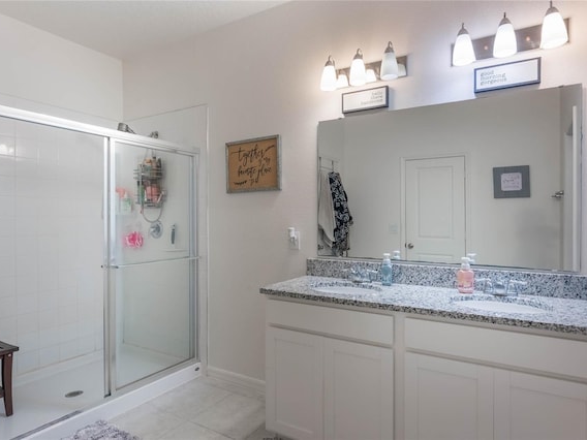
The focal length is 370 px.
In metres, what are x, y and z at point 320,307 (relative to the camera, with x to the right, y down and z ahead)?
(0.14, 0.43, 1.83)

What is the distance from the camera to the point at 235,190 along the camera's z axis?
2.75m

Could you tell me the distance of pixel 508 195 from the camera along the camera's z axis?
1855 mm

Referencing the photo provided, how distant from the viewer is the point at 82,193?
10.3 feet

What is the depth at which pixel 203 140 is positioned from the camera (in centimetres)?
296

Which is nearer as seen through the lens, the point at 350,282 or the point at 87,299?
the point at 350,282

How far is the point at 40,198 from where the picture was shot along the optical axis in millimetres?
2874

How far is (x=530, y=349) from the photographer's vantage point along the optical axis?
53.8 inches

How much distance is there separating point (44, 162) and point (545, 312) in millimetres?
3346

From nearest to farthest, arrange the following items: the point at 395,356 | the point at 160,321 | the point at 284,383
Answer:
the point at 395,356
the point at 284,383
the point at 160,321

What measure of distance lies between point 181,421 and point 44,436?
0.70m

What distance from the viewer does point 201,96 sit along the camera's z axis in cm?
295

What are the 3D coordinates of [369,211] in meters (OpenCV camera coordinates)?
(0.46, -0.05, 2.25)

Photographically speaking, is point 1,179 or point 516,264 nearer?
point 516,264

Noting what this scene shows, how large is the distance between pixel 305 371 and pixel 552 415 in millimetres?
1024

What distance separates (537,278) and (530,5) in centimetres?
132

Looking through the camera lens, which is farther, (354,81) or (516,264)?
(354,81)

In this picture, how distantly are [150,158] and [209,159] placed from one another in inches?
17.3

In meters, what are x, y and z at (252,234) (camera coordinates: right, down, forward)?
(-0.29, 0.11, 2.70)

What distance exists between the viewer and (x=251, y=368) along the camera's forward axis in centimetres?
270

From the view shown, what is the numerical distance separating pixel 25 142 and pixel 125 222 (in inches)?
39.2

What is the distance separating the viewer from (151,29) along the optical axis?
286 cm

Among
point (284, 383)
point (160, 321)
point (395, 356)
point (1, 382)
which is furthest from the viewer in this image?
point (160, 321)
